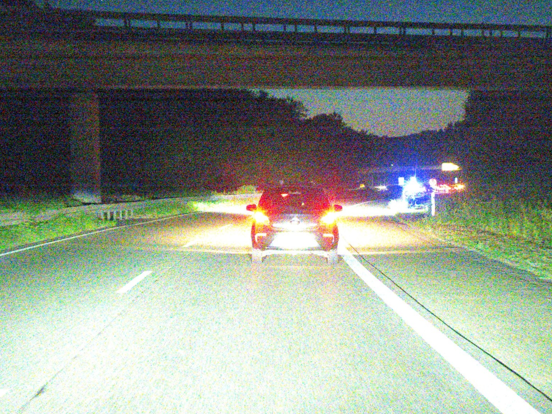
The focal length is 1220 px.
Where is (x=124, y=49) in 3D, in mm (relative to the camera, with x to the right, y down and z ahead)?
(-5355, -5524, 43097)

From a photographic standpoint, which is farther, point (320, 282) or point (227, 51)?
point (227, 51)

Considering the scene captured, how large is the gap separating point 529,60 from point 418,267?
31.3m

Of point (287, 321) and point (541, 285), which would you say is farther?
point (541, 285)

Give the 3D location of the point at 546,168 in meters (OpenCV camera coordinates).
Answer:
(13.29, -1.87, 60.27)

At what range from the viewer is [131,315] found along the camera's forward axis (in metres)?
13.9

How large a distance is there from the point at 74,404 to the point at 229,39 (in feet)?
159

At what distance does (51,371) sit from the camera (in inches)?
381

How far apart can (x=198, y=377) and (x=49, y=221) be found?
1004 inches

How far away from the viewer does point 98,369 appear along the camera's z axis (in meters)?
9.86

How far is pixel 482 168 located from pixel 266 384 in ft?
185

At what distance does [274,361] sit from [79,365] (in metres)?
1.66

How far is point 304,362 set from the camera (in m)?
10.3

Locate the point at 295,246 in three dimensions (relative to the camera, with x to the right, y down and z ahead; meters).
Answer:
(0.33, 0.69, 21.45)

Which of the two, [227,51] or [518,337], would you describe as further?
[227,51]

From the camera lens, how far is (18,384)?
9.16 m

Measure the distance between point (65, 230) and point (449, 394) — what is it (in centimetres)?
2583

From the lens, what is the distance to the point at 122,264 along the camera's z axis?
2206cm

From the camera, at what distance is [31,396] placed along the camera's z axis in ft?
28.2

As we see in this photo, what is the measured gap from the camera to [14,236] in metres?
27.9

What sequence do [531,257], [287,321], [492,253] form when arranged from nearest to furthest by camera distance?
1. [287,321]
2. [531,257]
3. [492,253]

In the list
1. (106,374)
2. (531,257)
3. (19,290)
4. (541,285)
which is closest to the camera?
(106,374)

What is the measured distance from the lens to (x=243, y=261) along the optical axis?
76.1 feet
